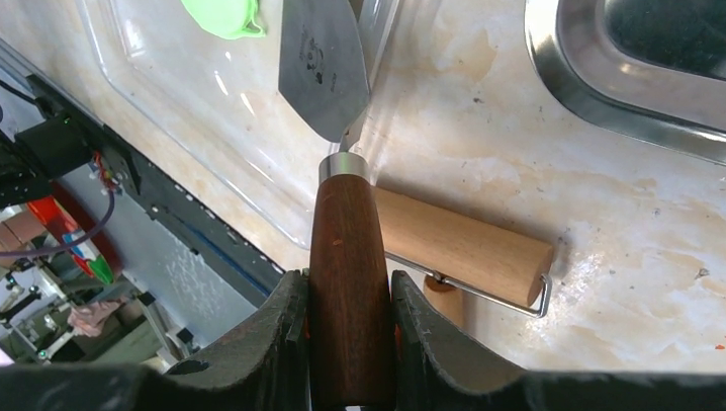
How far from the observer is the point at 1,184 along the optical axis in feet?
1.48

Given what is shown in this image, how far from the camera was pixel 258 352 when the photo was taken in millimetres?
78

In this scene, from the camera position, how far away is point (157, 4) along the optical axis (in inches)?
11.27

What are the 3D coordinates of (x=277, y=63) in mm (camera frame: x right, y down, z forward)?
(-48, -79, 246)

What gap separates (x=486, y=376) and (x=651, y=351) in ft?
0.60

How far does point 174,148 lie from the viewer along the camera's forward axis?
40.7 centimetres

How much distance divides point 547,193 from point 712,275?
0.216 ft

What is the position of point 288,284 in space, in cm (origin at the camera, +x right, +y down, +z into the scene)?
(-2.1, 2.2, 12.3)

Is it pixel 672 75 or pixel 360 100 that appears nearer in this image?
pixel 672 75

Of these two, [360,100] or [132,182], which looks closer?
[360,100]

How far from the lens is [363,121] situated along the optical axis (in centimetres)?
21.0

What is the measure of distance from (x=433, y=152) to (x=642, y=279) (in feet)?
0.35

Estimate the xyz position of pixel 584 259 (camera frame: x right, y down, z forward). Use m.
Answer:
(0.099, 0.024, 0.193)

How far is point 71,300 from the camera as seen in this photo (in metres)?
2.97

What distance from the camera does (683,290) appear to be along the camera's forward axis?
0.17 m

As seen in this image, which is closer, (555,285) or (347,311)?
(347,311)

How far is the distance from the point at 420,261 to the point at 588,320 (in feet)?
0.29

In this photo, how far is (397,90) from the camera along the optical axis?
20.4cm

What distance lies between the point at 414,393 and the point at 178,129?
1.181 ft

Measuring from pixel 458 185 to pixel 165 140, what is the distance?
30.7cm

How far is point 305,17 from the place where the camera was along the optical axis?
204 mm

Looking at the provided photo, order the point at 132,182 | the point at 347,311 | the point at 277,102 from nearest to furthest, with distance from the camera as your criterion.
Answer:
the point at 347,311
the point at 277,102
the point at 132,182

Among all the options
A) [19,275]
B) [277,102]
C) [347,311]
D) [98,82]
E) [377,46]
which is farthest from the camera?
[19,275]
